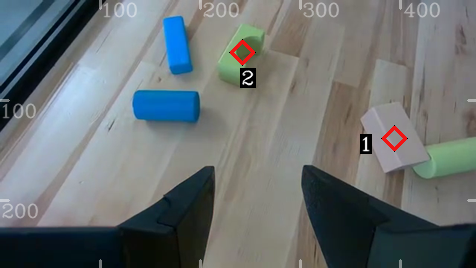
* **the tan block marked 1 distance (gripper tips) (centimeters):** 17.2
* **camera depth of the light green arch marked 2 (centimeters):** 27.3
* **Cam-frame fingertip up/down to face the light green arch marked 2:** up
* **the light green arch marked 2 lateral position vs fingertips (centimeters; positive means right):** -0.8
